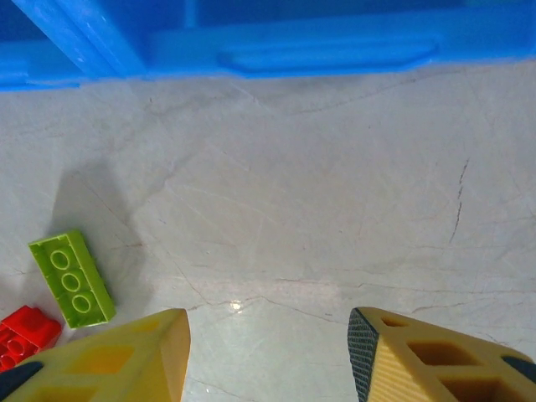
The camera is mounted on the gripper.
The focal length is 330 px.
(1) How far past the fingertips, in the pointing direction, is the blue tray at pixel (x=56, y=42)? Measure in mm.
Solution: 53 mm ahead.
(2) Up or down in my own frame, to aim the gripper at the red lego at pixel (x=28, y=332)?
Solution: In the end effector's frame, pointing straight at the red lego at pixel (x=28, y=332) requires the gripper to move down.
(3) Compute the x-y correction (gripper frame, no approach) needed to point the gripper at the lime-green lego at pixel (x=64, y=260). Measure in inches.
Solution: To center the lime-green lego at pixel (x=64, y=260) on the tool axis, the gripper moves 5.1 in left and 2.1 in down.
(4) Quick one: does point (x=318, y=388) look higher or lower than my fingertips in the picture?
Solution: Point (x=318, y=388) is lower in the picture.
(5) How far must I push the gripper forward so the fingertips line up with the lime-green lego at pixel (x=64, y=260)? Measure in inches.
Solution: Close to 4.1 in.
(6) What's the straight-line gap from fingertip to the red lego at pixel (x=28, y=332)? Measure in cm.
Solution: About 20.6 cm from the red lego at pixel (x=28, y=332).
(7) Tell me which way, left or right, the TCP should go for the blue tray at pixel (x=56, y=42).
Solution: My answer: left.
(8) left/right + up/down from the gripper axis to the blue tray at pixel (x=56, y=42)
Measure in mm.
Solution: In the gripper frame, pointing the fingers straight at the blue tray at pixel (x=56, y=42) calls for a shift of 71 mm left and 72 mm up.
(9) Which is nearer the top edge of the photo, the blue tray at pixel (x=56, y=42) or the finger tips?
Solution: The blue tray at pixel (x=56, y=42) is nearer the top of the photo than the finger tips.
